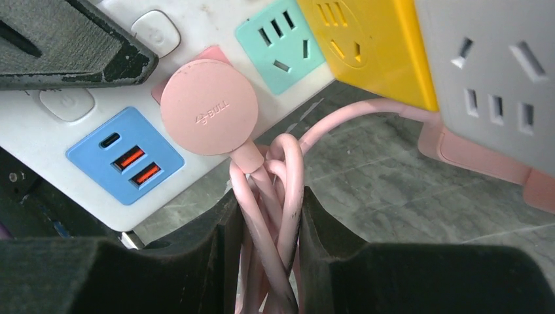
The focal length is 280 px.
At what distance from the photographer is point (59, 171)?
11.6cm

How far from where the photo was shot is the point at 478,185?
194mm

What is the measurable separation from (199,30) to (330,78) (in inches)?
2.43

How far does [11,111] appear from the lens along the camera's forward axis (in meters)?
0.106

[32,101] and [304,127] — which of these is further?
[304,127]

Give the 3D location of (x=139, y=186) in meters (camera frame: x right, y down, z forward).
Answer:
(-0.064, 0.014, 0.126)

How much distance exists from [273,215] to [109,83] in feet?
0.268

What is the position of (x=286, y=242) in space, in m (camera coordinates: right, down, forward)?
(0.001, 0.035, 0.115)

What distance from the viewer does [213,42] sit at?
112 mm

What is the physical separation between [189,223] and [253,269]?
4.1 cm

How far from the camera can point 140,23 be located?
0.335 ft

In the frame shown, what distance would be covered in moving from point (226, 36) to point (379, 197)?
0.519 ft

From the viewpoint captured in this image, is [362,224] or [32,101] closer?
[32,101]

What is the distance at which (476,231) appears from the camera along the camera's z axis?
19.8 cm

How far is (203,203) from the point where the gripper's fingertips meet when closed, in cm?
12.3

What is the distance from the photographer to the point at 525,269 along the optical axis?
0.032 m

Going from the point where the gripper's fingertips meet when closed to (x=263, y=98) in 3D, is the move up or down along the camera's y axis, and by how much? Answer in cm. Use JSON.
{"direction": "up", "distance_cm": 4.4}

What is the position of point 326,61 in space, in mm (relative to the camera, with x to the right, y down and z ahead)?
(20, -43, 129)

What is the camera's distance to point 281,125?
0.732 ft

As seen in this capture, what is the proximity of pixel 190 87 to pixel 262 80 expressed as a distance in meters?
0.034

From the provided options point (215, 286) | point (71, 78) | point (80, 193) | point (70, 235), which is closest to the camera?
point (215, 286)

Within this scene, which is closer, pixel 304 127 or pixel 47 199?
pixel 304 127

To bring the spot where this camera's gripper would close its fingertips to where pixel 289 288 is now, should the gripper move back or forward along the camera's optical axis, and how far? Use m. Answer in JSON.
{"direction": "back", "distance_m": 0.037}

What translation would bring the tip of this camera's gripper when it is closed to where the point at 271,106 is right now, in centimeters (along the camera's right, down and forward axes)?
(0.1, -4.1, -1.9)

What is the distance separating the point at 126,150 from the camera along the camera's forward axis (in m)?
0.119

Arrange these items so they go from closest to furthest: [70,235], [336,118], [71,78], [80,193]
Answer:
[71,78], [80,193], [336,118], [70,235]

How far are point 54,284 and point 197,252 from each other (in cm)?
3.2
